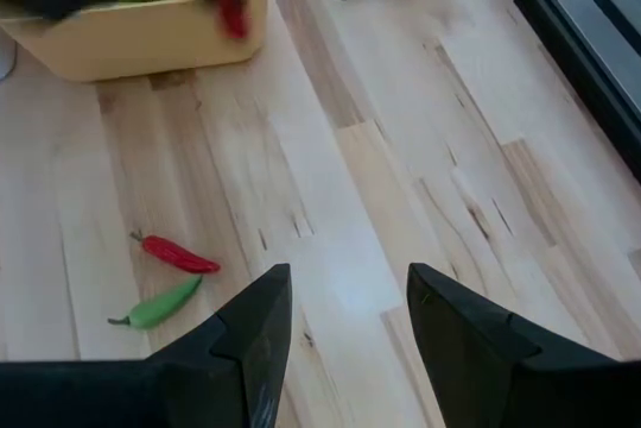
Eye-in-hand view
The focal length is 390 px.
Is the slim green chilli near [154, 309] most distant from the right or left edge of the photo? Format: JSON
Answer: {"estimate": "right"}
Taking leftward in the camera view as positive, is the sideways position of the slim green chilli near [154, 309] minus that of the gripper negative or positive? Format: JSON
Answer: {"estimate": "positive"}
